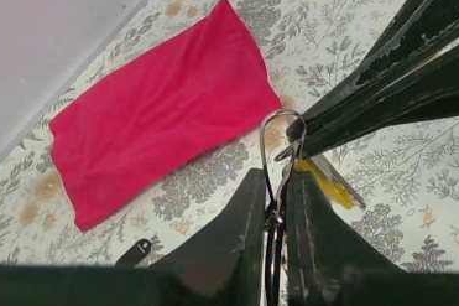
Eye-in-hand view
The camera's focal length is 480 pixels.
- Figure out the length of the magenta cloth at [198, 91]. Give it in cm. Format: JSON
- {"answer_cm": 29.7}
